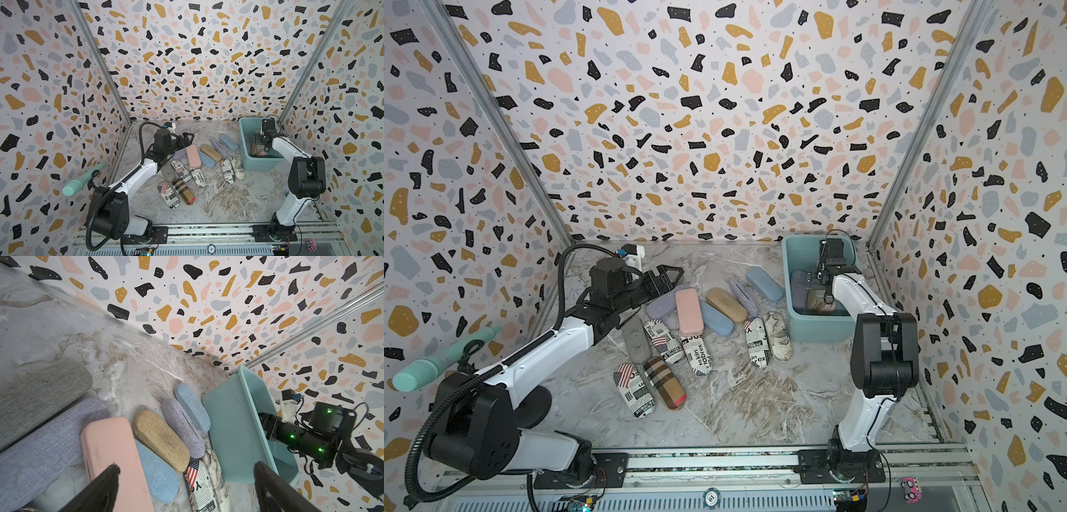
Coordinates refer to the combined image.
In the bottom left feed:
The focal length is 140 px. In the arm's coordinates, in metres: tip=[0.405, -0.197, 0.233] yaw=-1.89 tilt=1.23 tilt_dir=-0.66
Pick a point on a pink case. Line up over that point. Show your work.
Pink case: at (114, 455)
Going straight down, the gripper lands at: (90, 487)
Offset right in the picture ≈ 0.004 m
Offset up in the picture ≈ 0.035 m
Picture right, in the arm's axes = (cos(yaw), sin(yaw)) = (cos(-1.89), sin(-1.89)) = (-0.314, -0.949)
Picture up, in the arm's axes = (-sin(yaw), cos(yaw)) = (0.949, -0.314)
Move = offset right · picture right + offset up · picture up = 0.004 · (-0.314, -0.949) + 0.035 · (0.949, -0.314) = (0.032, -0.015) m
New position = tip + move = (0.405, -0.197) + (0.032, -0.015) = (0.437, -0.212) m
Distance to move = √(0.032² + (-0.015)²) = 0.035 m
Already lined up (within 0.02 m)? 0.035 ≥ 0.02, so no
